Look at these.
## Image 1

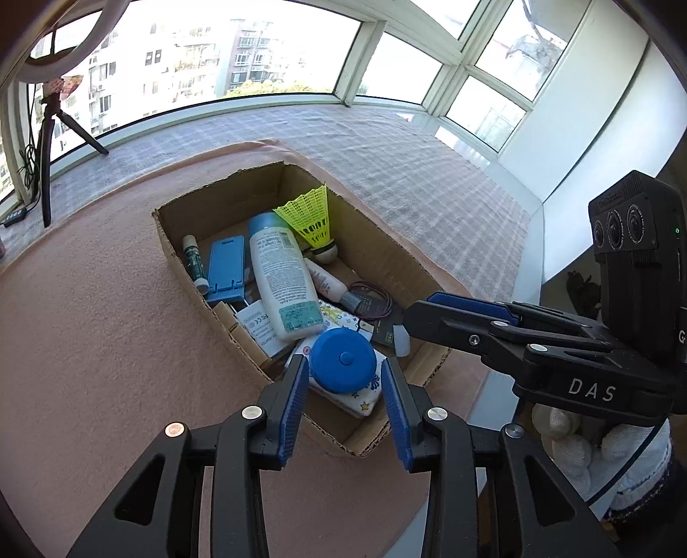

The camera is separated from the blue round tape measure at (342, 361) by 18.3 cm.
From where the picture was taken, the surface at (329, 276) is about 25.2 cm away.
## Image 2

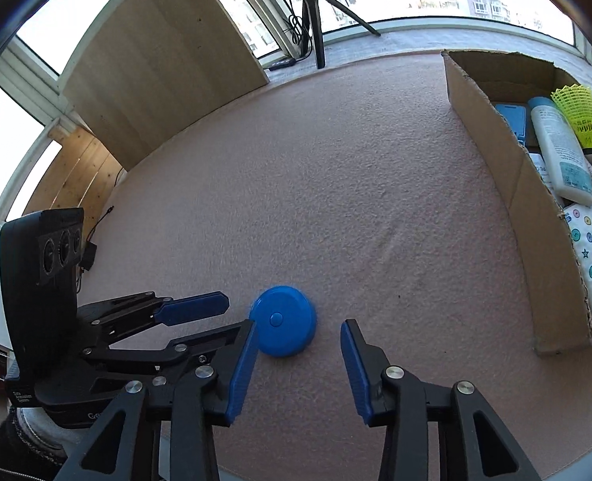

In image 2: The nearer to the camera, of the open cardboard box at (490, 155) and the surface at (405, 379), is the surface at (405, 379).
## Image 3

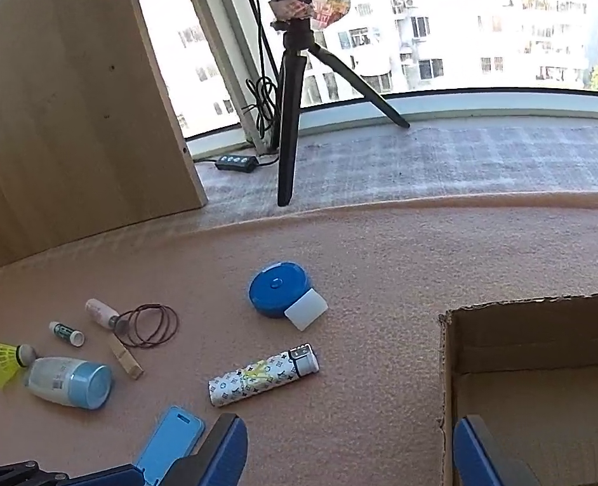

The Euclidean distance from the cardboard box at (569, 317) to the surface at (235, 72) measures 44.0 cm.
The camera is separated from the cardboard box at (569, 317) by 17.3 cm.
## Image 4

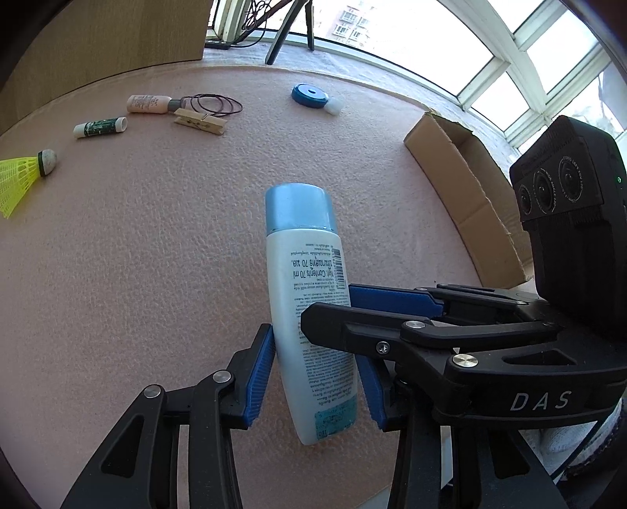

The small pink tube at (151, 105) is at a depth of 16.5 cm.
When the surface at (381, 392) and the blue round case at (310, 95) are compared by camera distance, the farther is the blue round case at (310, 95).
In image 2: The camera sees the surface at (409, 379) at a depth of 6.7 cm.
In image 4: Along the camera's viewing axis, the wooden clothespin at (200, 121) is 18.0 cm out.
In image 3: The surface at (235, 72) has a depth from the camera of 45.4 cm.
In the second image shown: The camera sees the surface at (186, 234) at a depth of 27.8 cm.
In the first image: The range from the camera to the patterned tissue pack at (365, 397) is 18.8 cm.
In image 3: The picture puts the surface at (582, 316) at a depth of 17.1 cm.
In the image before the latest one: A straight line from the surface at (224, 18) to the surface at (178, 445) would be 45.3 cm long.
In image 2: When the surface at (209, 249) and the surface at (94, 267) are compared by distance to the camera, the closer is the surface at (209, 249).
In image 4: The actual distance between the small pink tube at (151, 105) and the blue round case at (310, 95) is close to 19.2 cm.
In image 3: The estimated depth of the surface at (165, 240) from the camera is 44.5 cm.
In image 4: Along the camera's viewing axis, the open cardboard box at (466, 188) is 23.8 cm out.
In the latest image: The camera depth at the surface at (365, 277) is 19.0 cm.
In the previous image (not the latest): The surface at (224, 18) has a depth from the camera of 41.9 cm.
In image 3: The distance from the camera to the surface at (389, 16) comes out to 44.1 cm.
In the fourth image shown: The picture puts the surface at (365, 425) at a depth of 14.3 cm.
